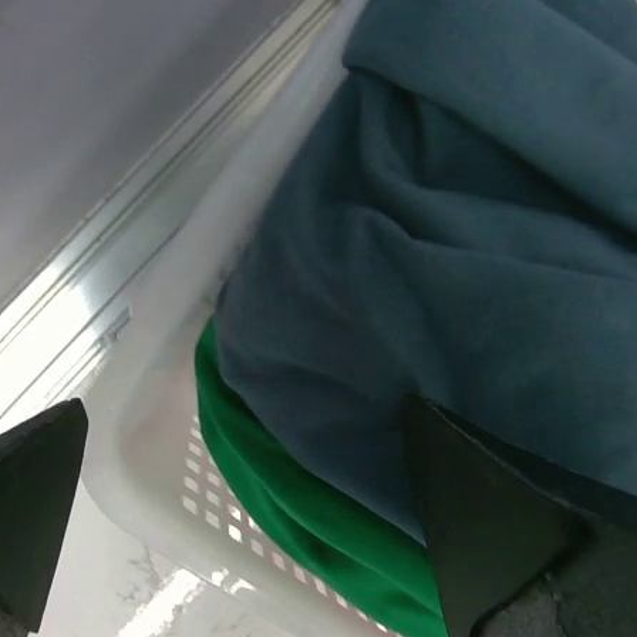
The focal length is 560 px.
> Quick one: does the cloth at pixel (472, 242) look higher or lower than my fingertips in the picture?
higher
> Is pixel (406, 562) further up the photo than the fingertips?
no
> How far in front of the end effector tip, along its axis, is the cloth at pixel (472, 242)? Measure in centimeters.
3.4
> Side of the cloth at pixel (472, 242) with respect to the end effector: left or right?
right
